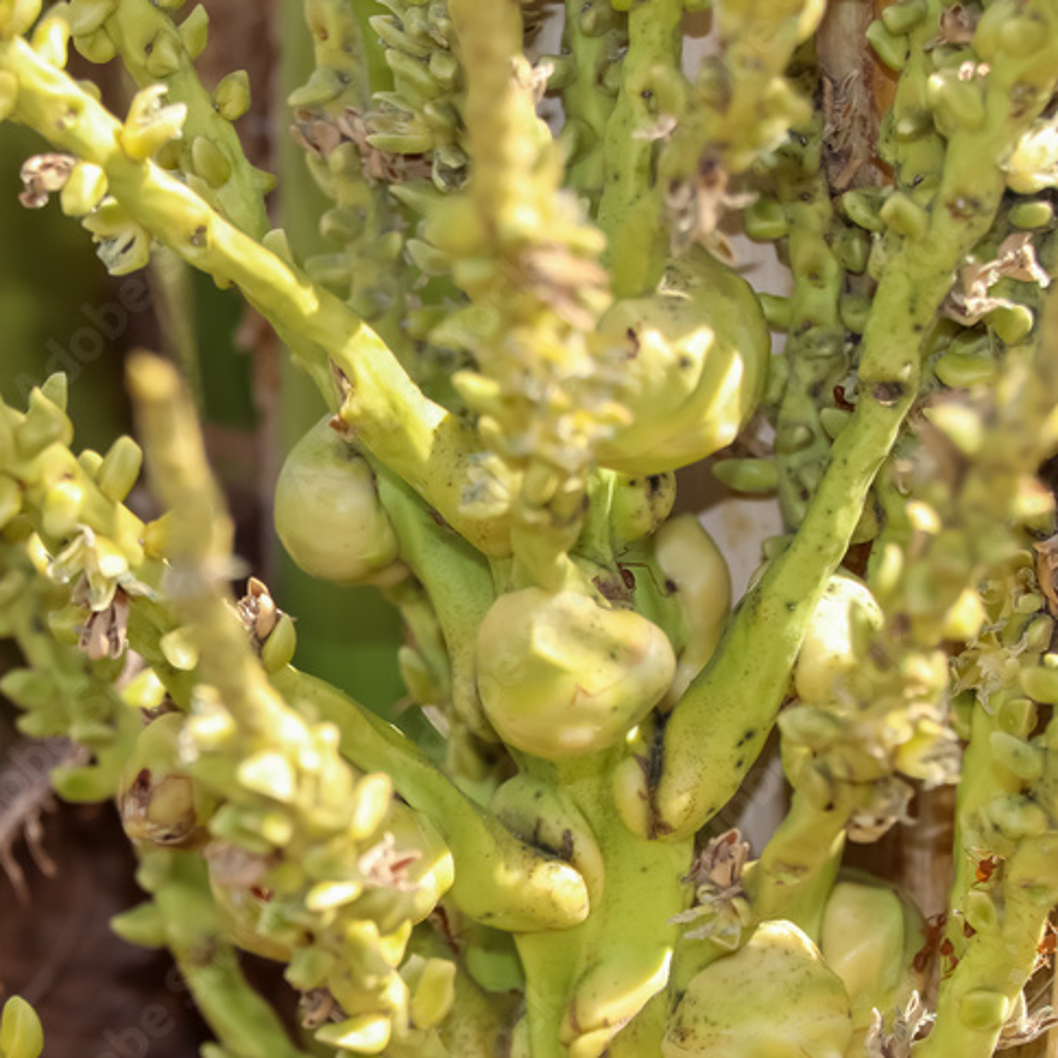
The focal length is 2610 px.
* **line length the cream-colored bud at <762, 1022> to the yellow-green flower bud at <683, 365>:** 0.092 metres
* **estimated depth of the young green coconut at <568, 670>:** 0.347 metres
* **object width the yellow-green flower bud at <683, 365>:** 0.030 metres
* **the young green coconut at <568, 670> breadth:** 0.027 metres
